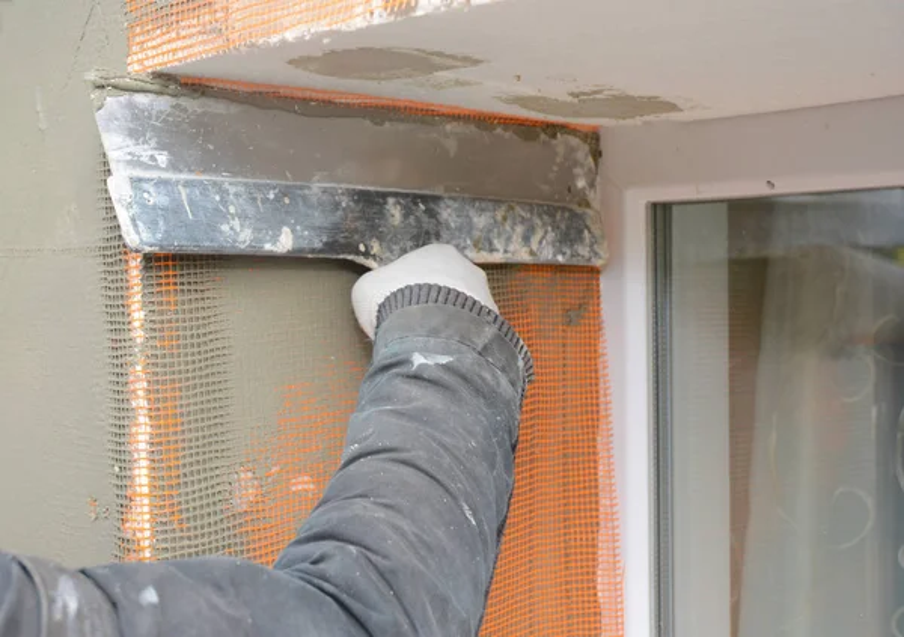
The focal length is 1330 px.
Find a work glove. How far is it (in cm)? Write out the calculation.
Pixel: (418, 273)
Edges: (351, 295), (479, 268)
Size in pixels = √((479 − 351)² + (295 − 268)²) = 131 px
Actual size ≈ 9.3 cm
Depth = focal length × actual size ÷ size in pixels = 1330 × 9.3 ÷ 131 = 94.4 cm
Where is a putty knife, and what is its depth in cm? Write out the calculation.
Pixel: (338, 182)
Edges: (107, 155), (595, 214)
Size in pixels = √((595 − 107)² + (214 − 155)²) = 492 px
Actual size ≈ 34.6 cm
Depth = focal length × actual size ÷ size in pixels = 1330 × 34.6 ÷ 492 = 93.5 cm
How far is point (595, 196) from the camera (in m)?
1.120
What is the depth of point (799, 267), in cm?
107.2
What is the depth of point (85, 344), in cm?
91.3
